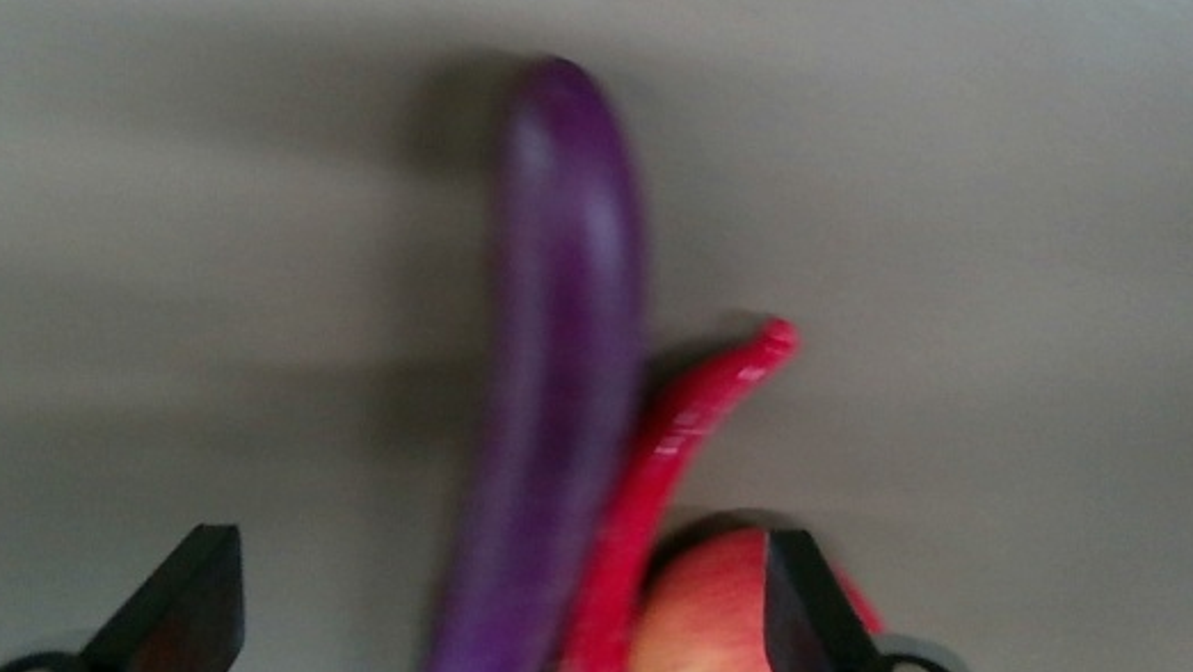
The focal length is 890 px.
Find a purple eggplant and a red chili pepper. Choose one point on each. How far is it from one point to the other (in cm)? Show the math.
Purple eggplant: pixel (567, 209), depth ≈ 20.3 cm
Red chili pepper: pixel (705, 396), depth ≈ 25.2 cm
Offset in the image plane ≈ 6.6 cm
Depth offset = 25.2 − 20.3 = 4.9 cm
Straight-line distance = √(offset in the image plane² + depth offset²) = √(6.6² + 4.9²) = 8.2 cm
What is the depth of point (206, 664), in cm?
13.5
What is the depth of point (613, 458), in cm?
23.2
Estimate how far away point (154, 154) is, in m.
0.215
